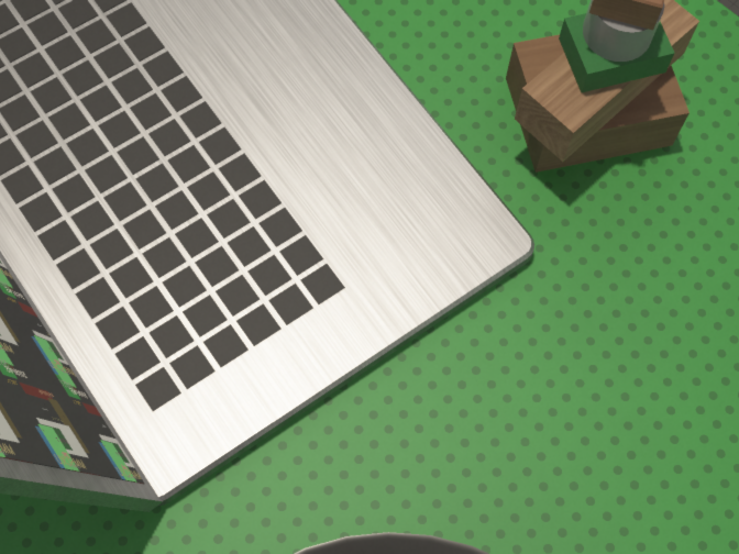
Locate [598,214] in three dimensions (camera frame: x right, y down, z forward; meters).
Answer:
(0.121, -0.033, 0.609)

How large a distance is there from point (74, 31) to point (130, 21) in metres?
0.03

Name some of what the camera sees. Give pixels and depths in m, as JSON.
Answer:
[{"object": "laptop", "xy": [161, 235], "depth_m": 0.586}]

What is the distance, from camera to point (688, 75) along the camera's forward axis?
25.32 inches

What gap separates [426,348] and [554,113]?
0.433 ft

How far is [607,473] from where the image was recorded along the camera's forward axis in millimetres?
556

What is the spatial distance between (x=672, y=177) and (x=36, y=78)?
0.34 meters

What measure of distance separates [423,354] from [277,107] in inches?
6.09

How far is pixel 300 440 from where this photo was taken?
0.56 meters

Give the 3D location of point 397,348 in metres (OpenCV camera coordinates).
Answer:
(0.014, 0.036, 0.575)

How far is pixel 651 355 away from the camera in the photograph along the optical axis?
579 mm

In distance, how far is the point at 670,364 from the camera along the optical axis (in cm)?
57.8

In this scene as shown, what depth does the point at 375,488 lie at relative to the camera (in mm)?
551

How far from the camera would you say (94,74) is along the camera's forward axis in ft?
2.04

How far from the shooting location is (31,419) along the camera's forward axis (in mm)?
455

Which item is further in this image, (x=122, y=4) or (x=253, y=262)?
(x=122, y=4)
